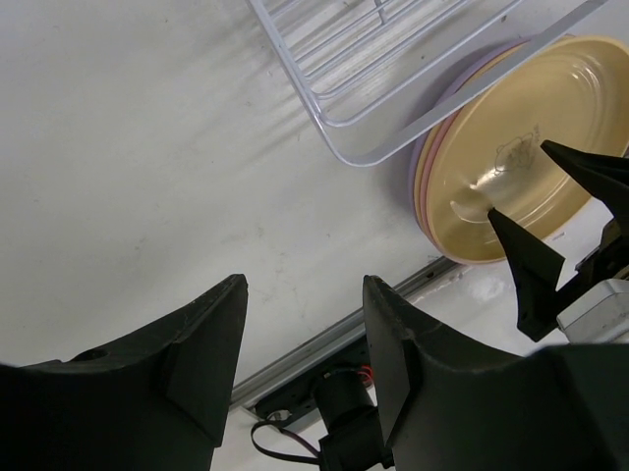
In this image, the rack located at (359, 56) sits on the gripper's right.
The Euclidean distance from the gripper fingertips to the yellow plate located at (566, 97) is 31cm.
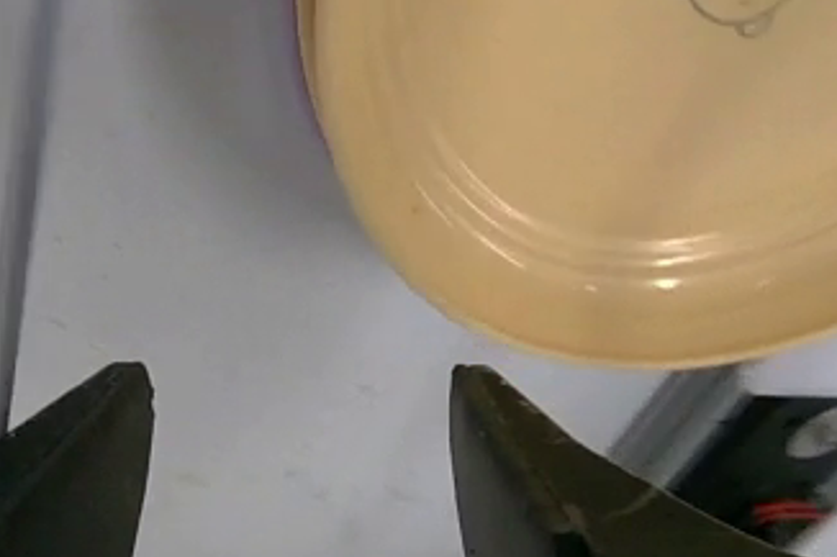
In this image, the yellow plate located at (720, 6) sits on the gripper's right.
